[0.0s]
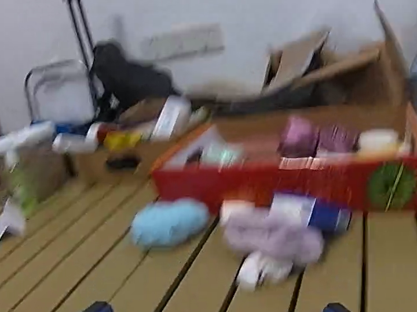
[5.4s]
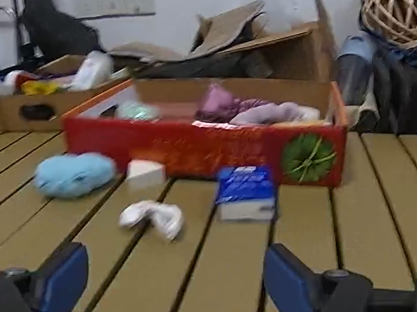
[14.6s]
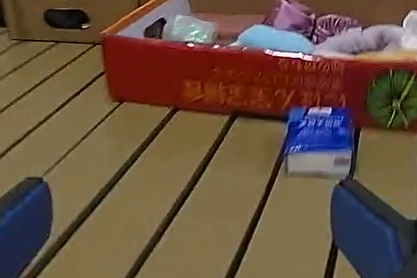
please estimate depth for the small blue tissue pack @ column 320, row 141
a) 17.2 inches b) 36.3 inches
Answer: a
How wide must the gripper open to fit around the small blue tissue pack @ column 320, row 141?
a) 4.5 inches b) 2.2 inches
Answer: b
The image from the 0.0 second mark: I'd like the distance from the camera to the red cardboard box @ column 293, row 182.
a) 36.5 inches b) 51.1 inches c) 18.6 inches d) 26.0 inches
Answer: c
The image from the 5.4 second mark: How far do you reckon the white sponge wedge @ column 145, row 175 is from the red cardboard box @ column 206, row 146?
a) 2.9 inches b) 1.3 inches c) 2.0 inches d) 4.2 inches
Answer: a
